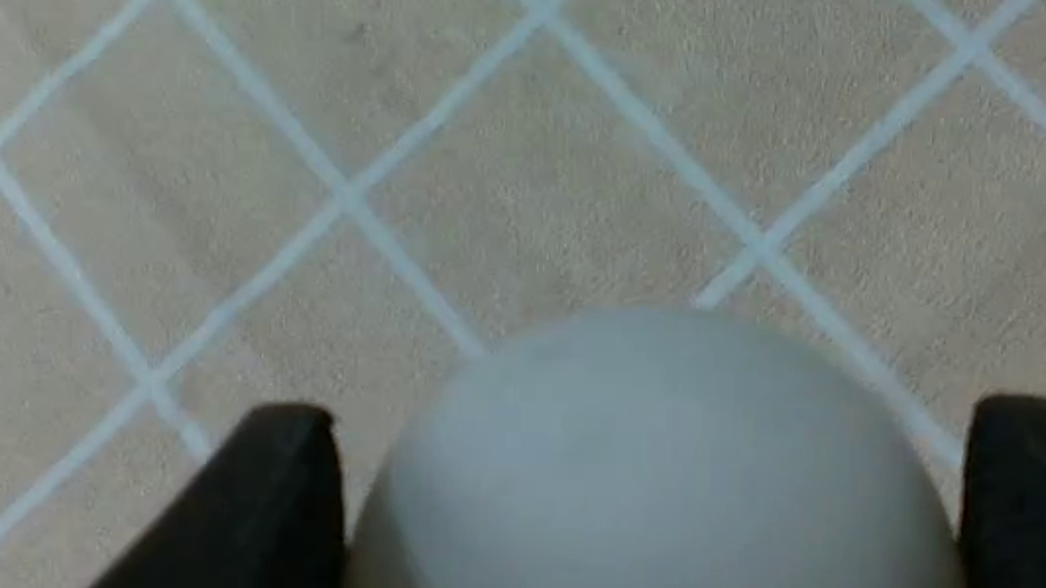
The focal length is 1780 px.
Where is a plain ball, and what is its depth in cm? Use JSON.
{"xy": [653, 573], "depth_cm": 9.9}
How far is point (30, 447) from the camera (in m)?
0.265
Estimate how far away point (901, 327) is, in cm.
23.7
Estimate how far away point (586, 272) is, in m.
0.250
